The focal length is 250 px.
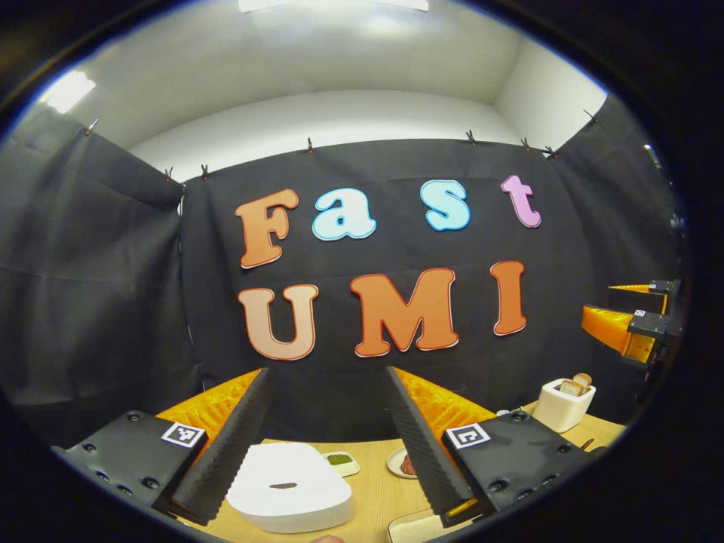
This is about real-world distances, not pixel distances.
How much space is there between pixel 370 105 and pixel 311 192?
3.527 ft

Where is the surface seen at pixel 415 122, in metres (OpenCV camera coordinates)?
(0.410, -1.140, 1.325)

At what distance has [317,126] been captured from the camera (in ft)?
4.138

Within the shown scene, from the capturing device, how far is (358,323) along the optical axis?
785 millimetres

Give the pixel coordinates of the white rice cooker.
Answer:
(289, 490)

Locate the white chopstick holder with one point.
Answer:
(561,405)

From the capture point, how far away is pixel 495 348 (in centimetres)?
71.2

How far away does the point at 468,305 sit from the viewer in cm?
74.9

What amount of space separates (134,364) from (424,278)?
1.057m

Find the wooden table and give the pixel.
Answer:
(372,494)

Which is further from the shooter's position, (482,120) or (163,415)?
(482,120)

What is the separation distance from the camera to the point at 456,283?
2.508 feet

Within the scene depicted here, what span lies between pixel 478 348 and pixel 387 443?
490 millimetres

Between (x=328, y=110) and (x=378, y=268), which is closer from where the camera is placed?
(x=378, y=268)

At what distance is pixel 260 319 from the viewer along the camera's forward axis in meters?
0.843

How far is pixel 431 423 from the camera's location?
83 millimetres

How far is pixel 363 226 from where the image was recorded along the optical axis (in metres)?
0.863

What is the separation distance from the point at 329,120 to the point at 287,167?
2.182 ft

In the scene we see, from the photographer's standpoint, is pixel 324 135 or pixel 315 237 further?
pixel 324 135

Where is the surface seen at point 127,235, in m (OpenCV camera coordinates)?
(-0.867, -0.163, 0.571)
